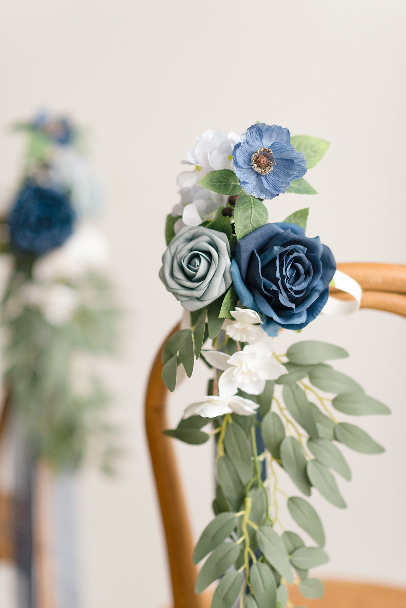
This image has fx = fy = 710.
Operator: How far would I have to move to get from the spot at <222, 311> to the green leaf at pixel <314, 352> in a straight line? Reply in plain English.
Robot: Straight-line distance, the spot at <222, 311> to the green leaf at pixel <314, 352>: 4.3 inches.
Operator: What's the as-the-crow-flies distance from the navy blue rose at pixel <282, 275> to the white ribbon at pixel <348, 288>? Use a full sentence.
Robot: The navy blue rose at pixel <282, 275> and the white ribbon at pixel <348, 288> are 3.3 inches apart.
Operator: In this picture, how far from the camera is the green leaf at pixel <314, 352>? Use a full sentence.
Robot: In camera coordinates, the green leaf at pixel <314, 352> has a depth of 25.1 inches.
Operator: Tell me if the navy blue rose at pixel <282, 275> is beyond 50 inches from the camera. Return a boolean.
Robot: False
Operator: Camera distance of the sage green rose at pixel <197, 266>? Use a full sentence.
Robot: The sage green rose at pixel <197, 266> sits 22.9 inches from the camera.
